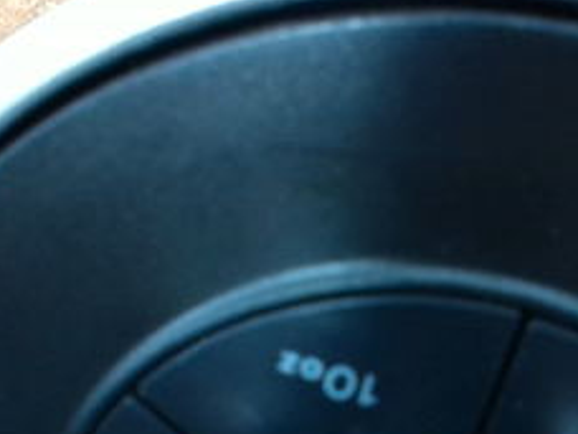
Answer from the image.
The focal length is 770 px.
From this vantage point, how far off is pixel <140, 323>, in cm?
6.4 centimeters
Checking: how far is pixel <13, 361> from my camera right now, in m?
0.067 meters
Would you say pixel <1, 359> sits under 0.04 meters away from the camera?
no
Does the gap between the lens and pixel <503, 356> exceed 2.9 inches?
no
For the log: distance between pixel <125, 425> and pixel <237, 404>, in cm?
1.0 centimeters
